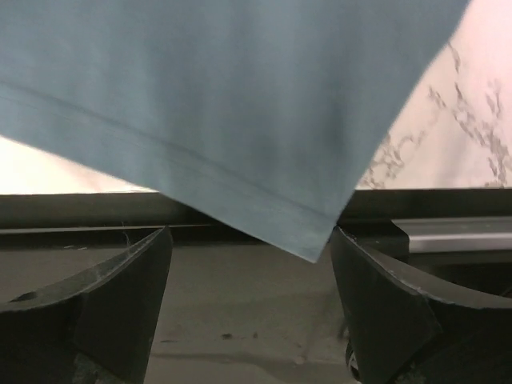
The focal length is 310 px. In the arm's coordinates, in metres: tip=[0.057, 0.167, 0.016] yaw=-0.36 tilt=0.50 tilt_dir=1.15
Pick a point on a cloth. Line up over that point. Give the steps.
Cloth: at (250, 110)
Spot straight below the gripper: (250, 229)
Gap right in the picture: about 0.001 m
Gap up in the picture: about 0.057 m
Picture right, in the arm's axes = (cos(yaw), sin(yaw)) = (cos(-0.36), sin(-0.36)) = (0.936, -0.352)
Picture up, in the arm's axes = (-sin(yaw), cos(yaw)) = (0.352, 0.936)
Move = gap right * picture right + gap up * picture up = 0.001 * (0.936, -0.352) + 0.057 * (0.352, 0.936) = (0.021, 0.053) m
Goal = tip + move = (0.057, 0.167) + (0.021, 0.053) = (0.078, 0.220) m
Distance to move = sqrt(0.021^2 + 0.053^2) = 0.057 m
Already lined up (within 0.02 m)? 0.057 >= 0.02, so no
